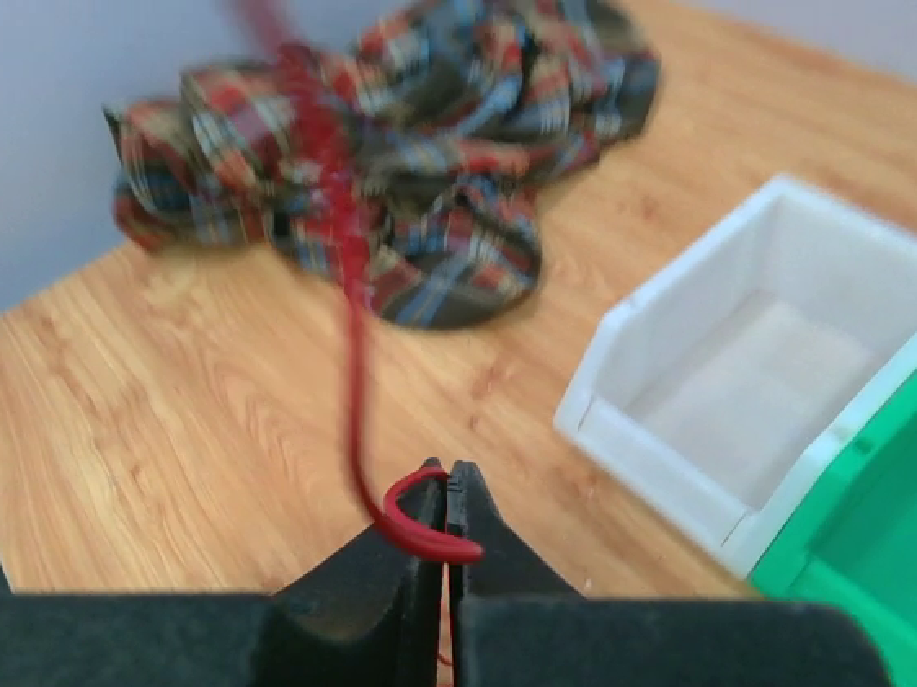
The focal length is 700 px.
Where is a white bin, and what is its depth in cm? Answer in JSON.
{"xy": [748, 359], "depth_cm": 40.7}
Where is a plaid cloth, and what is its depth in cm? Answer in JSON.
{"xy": [488, 90], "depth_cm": 49.7}
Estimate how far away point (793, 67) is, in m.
0.57
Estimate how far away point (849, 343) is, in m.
0.40
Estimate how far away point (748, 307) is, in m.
0.43
